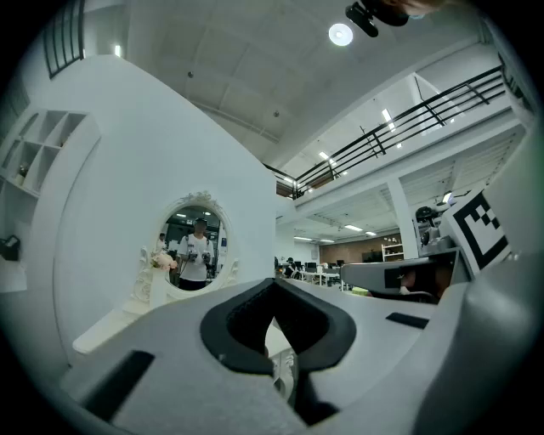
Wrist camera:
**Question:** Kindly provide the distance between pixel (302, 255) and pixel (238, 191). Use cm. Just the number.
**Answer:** 500.9

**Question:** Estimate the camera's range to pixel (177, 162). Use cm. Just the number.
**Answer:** 77.5

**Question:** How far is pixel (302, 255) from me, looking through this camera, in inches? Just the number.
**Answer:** 210.9

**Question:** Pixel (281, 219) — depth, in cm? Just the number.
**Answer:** 395.5

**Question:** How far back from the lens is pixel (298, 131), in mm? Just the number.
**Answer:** 4008

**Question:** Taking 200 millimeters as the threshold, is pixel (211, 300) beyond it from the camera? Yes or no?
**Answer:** no

